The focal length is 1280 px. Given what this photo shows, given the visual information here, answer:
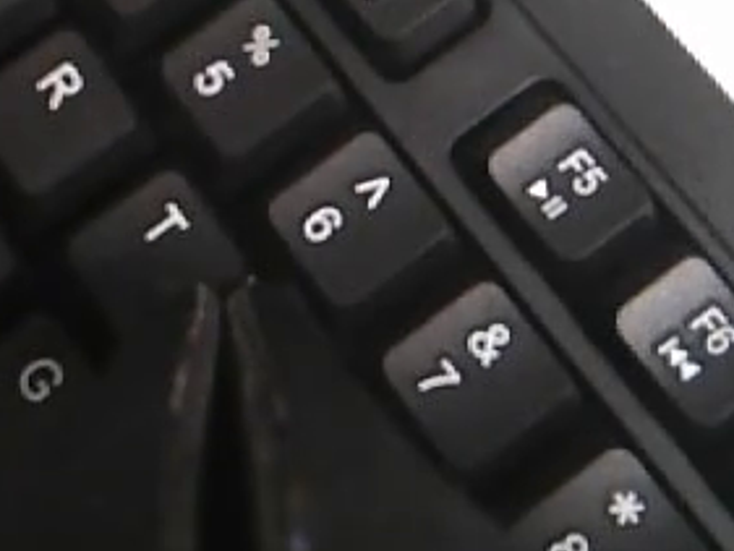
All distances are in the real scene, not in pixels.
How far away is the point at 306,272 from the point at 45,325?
2.8 centimetres

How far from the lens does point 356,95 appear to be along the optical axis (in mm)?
137

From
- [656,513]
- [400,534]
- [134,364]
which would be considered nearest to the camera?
[400,534]

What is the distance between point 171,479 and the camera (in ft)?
0.271

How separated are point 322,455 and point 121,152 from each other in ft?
0.192

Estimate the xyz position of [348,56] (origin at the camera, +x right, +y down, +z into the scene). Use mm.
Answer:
(-2, -23, 138)

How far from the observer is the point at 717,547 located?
0.133m

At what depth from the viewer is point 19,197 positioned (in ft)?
0.437

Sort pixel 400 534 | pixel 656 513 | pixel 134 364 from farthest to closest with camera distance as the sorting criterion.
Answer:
pixel 656 513
pixel 134 364
pixel 400 534

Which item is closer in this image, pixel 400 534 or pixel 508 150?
pixel 400 534

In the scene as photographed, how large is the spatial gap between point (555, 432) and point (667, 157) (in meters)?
0.030

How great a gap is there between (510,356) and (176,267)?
0.034 meters

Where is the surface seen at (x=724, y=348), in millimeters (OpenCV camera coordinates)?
(34, 7, 133)

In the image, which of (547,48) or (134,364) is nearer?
(134,364)

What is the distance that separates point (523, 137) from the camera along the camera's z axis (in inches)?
5.28

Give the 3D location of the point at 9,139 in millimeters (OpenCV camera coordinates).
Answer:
(-38, -14, 133)

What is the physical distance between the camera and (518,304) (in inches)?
5.35

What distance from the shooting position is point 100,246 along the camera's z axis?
13.3 cm

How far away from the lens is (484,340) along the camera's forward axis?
0.132 meters

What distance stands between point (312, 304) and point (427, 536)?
0.059 metres

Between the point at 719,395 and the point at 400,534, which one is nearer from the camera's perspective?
the point at 400,534

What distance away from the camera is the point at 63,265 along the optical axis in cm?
13.3

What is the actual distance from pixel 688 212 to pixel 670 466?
25 mm
